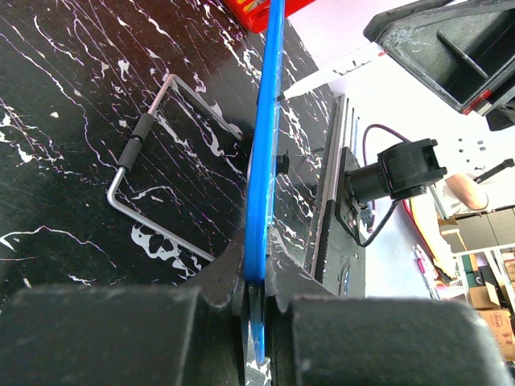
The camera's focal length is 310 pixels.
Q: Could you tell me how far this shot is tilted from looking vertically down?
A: ~55°
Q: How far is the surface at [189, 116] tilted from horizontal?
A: ~0°
